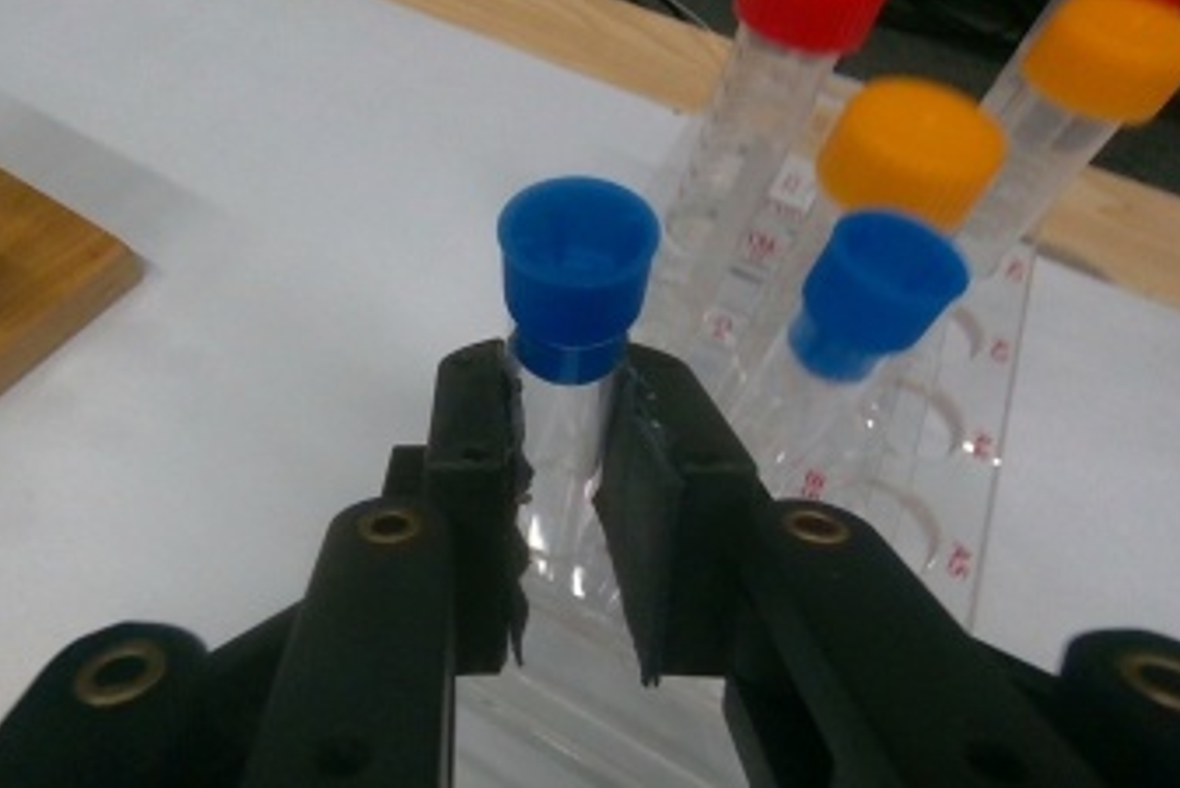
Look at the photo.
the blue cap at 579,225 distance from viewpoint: 7 cm
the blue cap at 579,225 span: 2 cm
